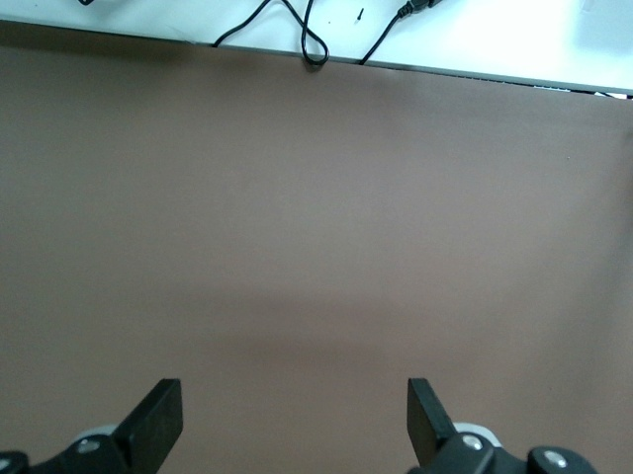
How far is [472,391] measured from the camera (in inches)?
22.84

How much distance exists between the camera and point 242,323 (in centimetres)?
57.6

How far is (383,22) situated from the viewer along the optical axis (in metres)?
0.57

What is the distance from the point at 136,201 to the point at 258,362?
0.30 meters

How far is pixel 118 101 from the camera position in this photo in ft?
1.86

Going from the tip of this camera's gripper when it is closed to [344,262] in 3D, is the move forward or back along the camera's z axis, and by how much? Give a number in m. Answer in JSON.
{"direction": "forward", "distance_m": 0.410}

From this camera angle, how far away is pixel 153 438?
126 millimetres

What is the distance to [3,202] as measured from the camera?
22.39 inches

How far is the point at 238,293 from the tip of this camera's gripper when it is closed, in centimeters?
42.5

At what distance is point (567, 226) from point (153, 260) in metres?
0.63

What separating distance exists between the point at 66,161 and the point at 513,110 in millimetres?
675

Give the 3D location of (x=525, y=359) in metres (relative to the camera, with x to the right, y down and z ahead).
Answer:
(0.314, 0.181, 0.580)

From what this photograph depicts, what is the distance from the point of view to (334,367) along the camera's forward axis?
0.58m

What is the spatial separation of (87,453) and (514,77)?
0.66 m

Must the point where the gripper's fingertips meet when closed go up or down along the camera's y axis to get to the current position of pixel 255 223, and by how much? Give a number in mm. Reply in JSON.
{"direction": "up", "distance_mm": 89}

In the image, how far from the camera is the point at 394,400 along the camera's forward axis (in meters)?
0.58

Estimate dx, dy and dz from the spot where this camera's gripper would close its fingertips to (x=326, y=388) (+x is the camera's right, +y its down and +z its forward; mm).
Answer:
(21, 161, 415)

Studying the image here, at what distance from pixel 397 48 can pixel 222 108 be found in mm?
276

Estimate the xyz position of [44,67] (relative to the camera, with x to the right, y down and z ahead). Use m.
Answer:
(-0.410, -0.259, 0.565)

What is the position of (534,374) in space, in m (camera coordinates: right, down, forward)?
(0.328, 0.204, 0.581)

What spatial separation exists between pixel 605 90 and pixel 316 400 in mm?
641

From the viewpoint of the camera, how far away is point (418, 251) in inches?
22.64
